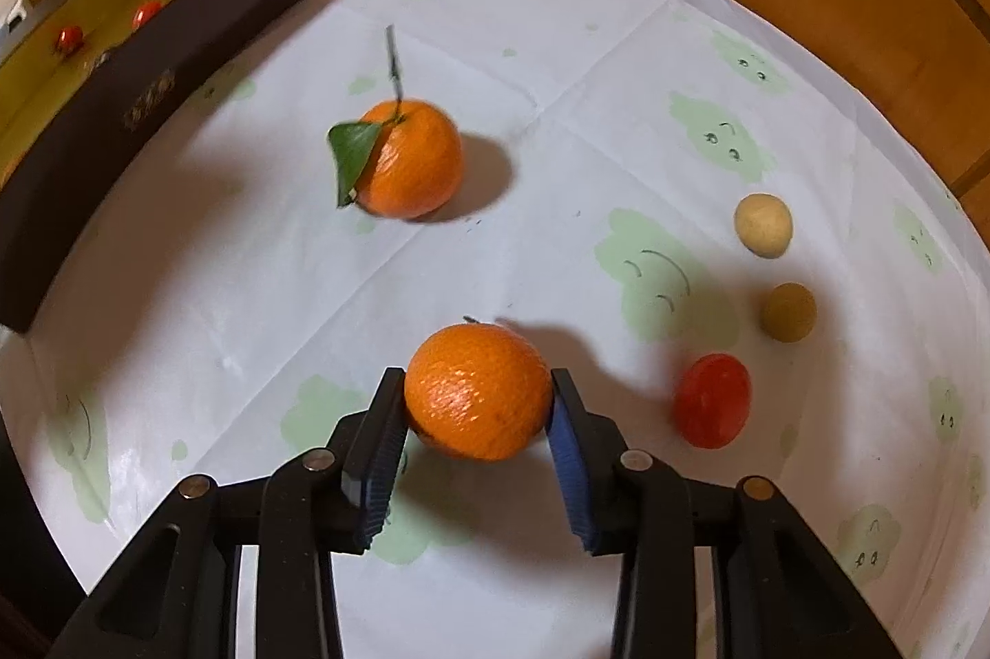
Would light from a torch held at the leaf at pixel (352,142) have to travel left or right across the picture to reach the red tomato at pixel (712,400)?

Right.

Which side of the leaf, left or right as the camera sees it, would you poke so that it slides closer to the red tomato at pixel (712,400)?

Left.

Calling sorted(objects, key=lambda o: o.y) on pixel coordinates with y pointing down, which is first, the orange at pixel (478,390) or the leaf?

The leaf.

